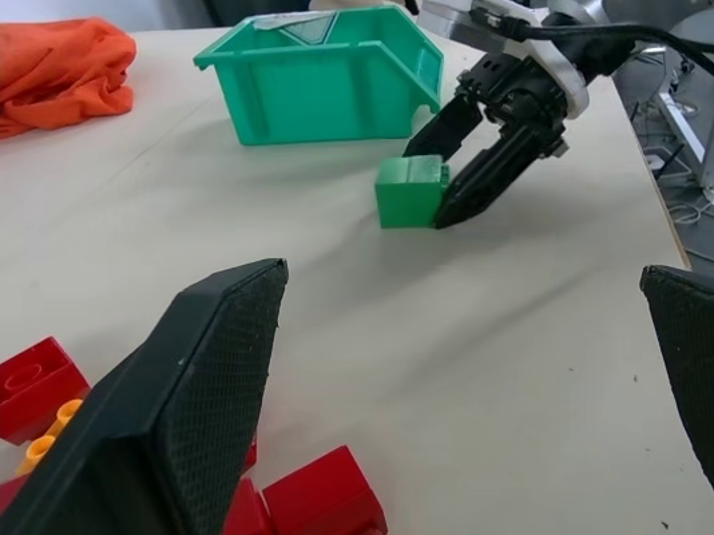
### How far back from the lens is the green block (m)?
0.307 meters

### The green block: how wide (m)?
0.040 meters

